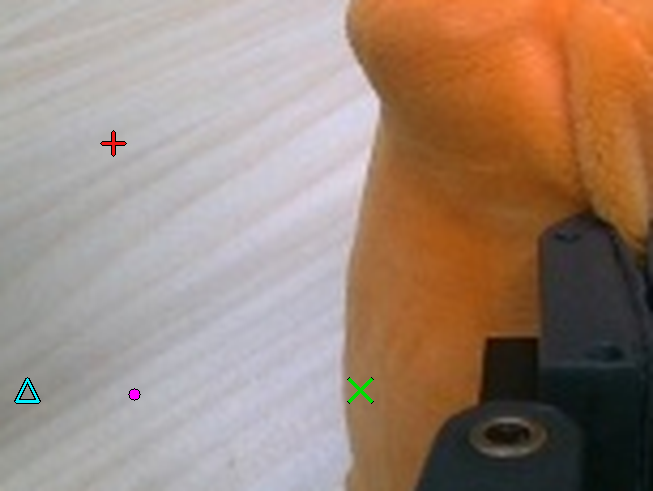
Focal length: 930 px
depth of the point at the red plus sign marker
~24.1 centimetres

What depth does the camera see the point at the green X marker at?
~12.7 centimetres

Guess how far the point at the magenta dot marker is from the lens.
~19.8 centimetres

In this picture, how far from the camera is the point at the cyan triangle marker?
~20.1 centimetres

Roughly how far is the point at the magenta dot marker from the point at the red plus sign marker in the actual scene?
~7.1 centimetres

